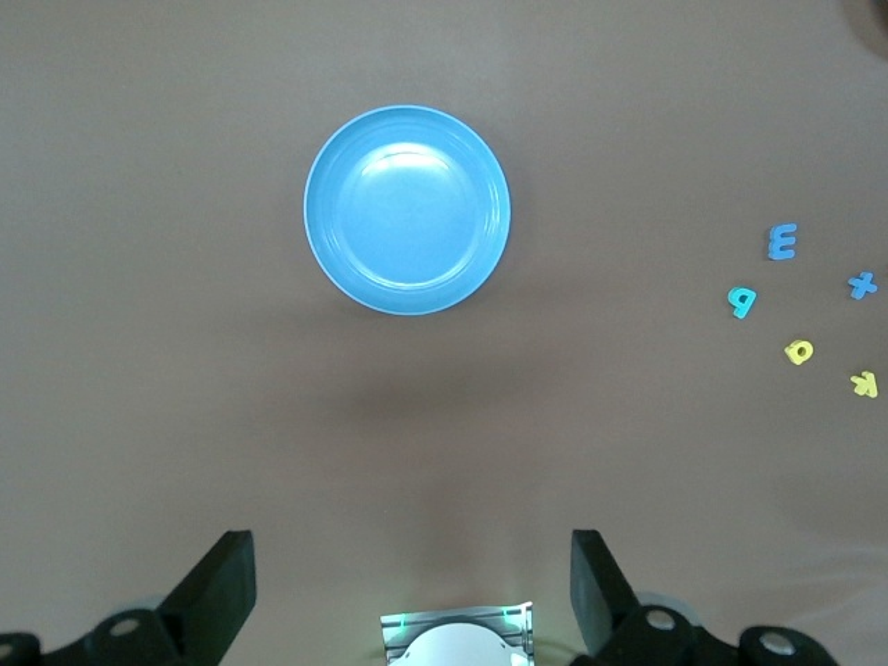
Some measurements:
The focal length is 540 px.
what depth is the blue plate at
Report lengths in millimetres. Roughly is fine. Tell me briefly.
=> I'd say 531 mm.
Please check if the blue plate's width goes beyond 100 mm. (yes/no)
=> yes
